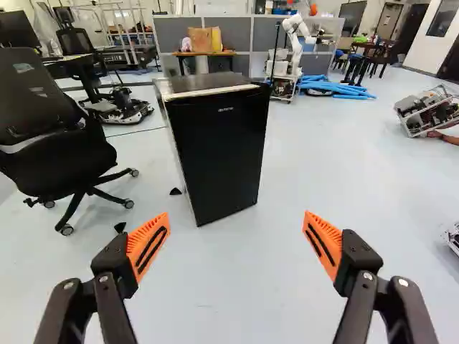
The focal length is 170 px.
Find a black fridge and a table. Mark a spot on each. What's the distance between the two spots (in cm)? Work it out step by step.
Black fridge: at (223, 153), depth: about 85.5 cm
Table: at (209, 54), depth: about 254.6 cm
Gap across the image: about 177.9 cm
Depth gap = 254.6 - 85.5 = 169.1 cm
Distance = sqrt(gap across the image^2 + depth gap^2) = sqrt(177.9^2 + 169.1^2) = 245.4 cm
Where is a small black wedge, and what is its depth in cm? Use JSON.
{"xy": [176, 190], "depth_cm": 138.3}
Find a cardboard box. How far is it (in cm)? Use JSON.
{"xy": [199, 39], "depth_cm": 238.6}
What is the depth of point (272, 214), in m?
1.215
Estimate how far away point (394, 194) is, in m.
1.381
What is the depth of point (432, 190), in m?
1.416
